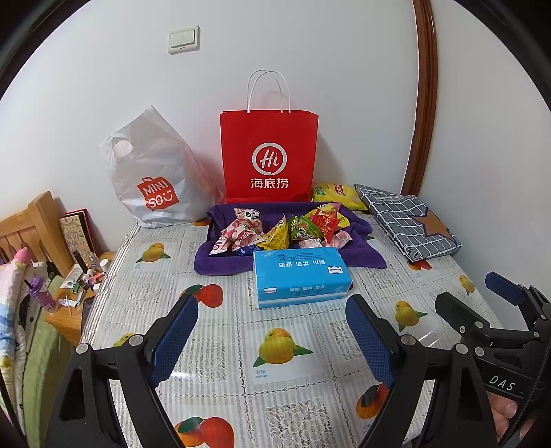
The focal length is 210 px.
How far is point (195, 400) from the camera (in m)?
0.206
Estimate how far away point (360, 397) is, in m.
0.212
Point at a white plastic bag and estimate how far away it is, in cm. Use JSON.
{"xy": [155, 179], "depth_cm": 41.8}
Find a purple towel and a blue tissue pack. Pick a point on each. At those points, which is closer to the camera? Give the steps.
Purple towel: pixel (220, 264), depth: about 37.8 cm
Blue tissue pack: pixel (301, 276), depth: about 32.1 cm
Comparison: 32.1 < 37.8
Answer: blue tissue pack
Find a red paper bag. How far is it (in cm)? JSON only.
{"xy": [269, 159], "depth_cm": 48.4}
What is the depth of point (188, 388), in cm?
21.8
